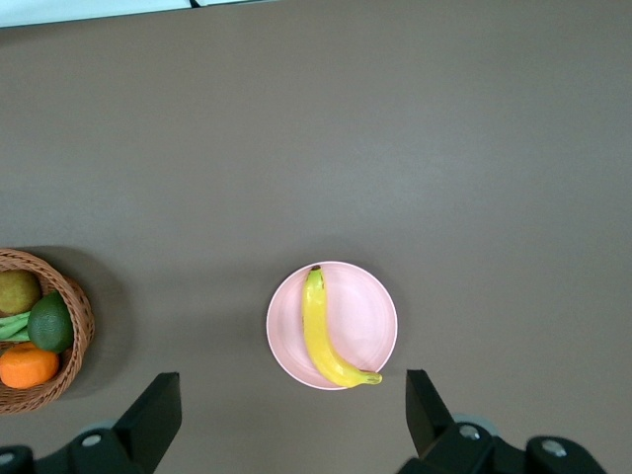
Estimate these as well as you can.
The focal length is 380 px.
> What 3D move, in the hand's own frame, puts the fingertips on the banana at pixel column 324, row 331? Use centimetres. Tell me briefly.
Go 2.3 cm right, 12.4 cm down and 39.3 cm forward.
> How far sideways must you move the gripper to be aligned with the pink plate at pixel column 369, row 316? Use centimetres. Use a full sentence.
The lateral move that lines the hand up with the pink plate at pixel column 369, row 316 is 9.4 cm right.
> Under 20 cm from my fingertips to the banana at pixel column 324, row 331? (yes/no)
no
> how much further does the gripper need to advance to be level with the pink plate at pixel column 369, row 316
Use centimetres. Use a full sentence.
To be level with the pink plate at pixel column 369, row 316, the gripper must still advance 41.5 cm.
